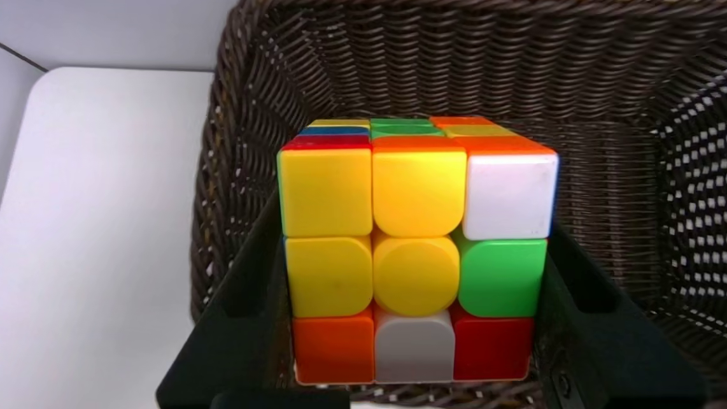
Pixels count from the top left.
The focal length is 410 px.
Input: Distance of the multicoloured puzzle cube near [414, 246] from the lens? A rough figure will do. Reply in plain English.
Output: The multicoloured puzzle cube near [414, 246] lies at roughly 4 inches from the camera.
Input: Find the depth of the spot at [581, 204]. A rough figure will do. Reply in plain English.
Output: The camera sees the spot at [581, 204] at a depth of 11 inches.
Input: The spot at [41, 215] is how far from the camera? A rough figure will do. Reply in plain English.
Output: From where the picture was taken, the spot at [41, 215] is about 13 inches away.
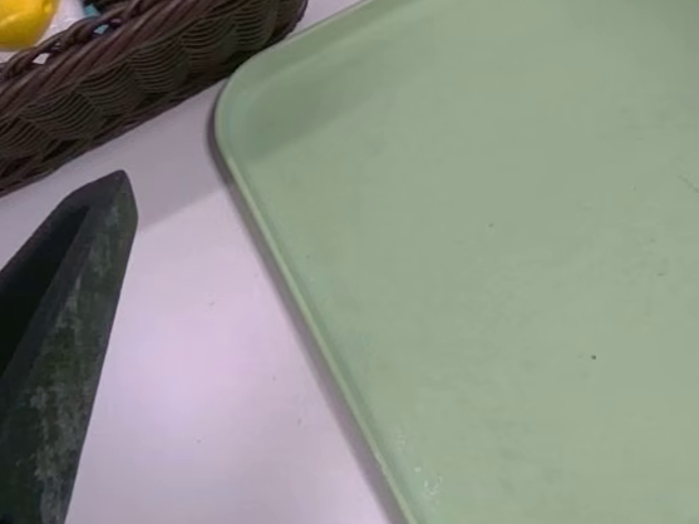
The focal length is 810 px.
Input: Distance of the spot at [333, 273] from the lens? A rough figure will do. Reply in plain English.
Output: The spot at [333, 273] lies at roughly 13 inches from the camera.
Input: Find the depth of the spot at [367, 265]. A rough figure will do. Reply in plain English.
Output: The camera sees the spot at [367, 265] at a depth of 13 inches.
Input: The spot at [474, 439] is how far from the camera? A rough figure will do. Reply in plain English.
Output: From where the picture was taken, the spot at [474, 439] is about 12 inches away.
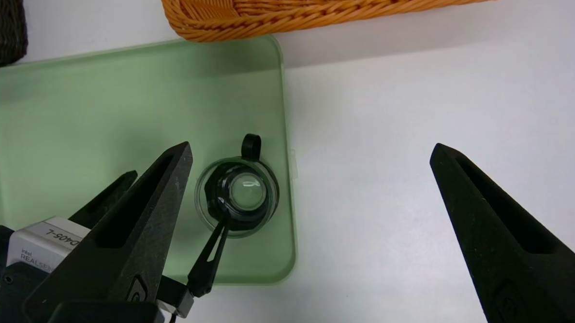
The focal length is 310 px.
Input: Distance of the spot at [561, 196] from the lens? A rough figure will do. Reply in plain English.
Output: The spot at [561, 196] lies at roughly 12 inches from the camera.
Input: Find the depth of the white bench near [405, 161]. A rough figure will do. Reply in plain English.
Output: The camera sees the white bench near [405, 161] at a depth of 12 inches.
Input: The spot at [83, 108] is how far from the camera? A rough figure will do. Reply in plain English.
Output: From where the picture was taken, the spot at [83, 108] is about 15 inches away.
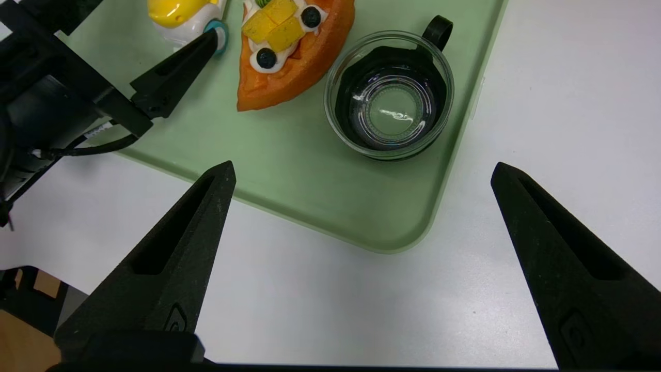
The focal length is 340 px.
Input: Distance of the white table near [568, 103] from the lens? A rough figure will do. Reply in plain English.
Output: The white table near [568, 103] lies at roughly 9 inches from the camera.
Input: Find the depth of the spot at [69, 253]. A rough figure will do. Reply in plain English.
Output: The camera sees the spot at [69, 253] at a depth of 13 inches.
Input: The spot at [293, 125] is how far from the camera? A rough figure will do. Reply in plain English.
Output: From where the picture was taken, the spot at [293, 125] is about 11 inches away.
